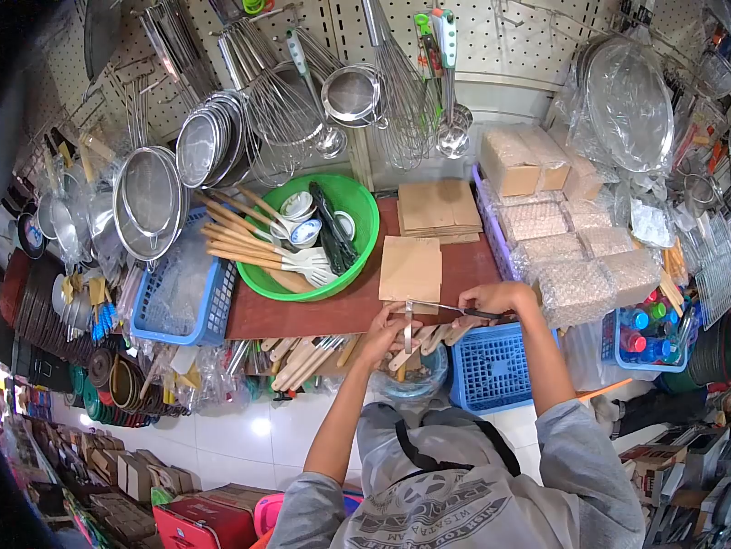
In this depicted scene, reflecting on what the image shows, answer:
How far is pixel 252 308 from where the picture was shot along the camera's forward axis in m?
0.695

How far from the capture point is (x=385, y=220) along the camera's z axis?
77.4cm

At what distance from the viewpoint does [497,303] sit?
1.314 feet

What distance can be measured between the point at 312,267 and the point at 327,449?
401 mm

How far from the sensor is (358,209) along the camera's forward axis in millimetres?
677

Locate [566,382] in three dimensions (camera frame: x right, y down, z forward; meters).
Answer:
(0.305, 0.170, 0.329)

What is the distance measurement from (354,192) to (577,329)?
38.44 inches

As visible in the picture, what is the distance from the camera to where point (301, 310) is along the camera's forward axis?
0.674 m

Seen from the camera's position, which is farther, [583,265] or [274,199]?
[274,199]

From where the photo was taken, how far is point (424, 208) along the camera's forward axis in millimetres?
707

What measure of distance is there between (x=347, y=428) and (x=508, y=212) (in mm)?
507

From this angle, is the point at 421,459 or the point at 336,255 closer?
the point at 421,459

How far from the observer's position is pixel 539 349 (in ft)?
1.170

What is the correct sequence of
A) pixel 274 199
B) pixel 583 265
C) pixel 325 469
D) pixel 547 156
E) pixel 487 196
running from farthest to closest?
pixel 274 199 > pixel 487 196 > pixel 547 156 > pixel 583 265 > pixel 325 469

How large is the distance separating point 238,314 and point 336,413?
42.1 centimetres

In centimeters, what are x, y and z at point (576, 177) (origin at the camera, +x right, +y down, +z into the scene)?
(43.5, -20.8, 43.9)

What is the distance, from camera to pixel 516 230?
1.618 ft

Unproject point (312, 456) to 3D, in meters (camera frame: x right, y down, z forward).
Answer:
(-0.092, 0.286, 0.375)

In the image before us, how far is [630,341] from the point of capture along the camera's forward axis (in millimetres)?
518

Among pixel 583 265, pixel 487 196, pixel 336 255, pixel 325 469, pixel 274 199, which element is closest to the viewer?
pixel 325 469

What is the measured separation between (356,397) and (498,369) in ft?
2.532

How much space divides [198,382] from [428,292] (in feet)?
3.231

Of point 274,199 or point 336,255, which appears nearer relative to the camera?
point 336,255
